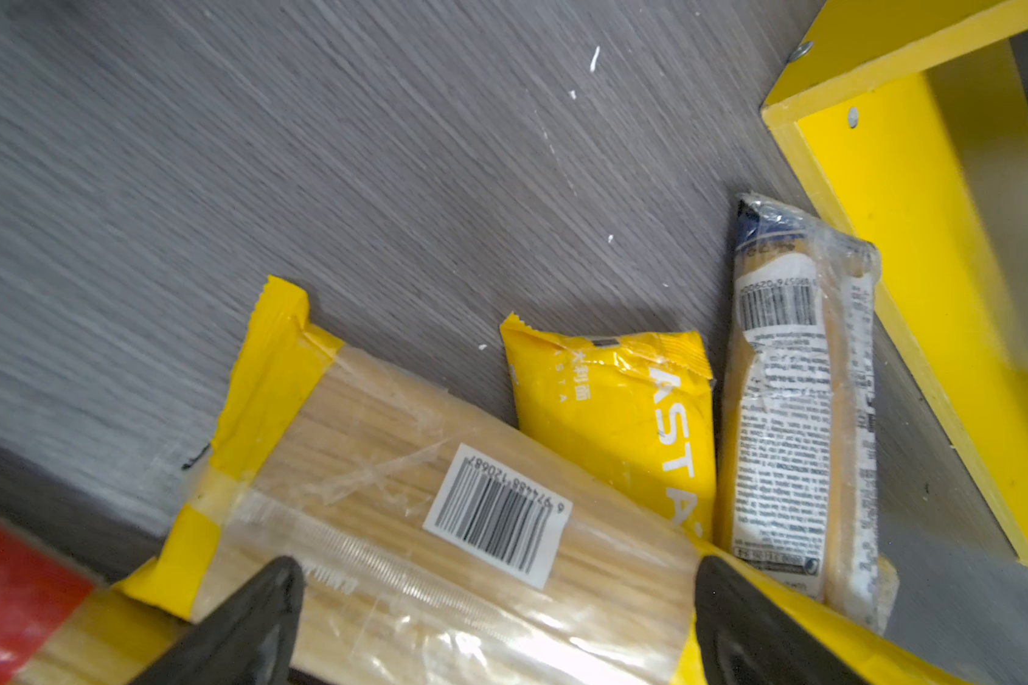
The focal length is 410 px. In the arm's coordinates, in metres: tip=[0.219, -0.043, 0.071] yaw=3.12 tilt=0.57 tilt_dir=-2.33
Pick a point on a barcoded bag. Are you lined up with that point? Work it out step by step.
Barcoded bag: at (399, 481)
Going straight down, the gripper lands at: (453, 533)
Error right in the image ~ -0.014 m
Error up in the image ~ 0.014 m
Image right, in the arm's axes = (cos(yaw), sin(yaw)) = (cos(3.12), sin(3.12)) = (-1.000, 0.022)
Image up, in the arm's axes = (-sin(yaw), cos(yaw)) = (-0.022, -1.000)
Move = error right * image right + error up * image up = -0.014 * (-1.000, 0.022) + 0.014 * (-0.022, -1.000) = (0.014, -0.014) m
Goal = tip + move = (0.219, -0.043) + (0.014, -0.014) = (0.233, -0.057) m
Length of the move = sqrt(0.014**2 + (-0.014)**2) = 0.01980 m
Lined up (within 0.02 m)? 0.01980 < 0.02, so yes
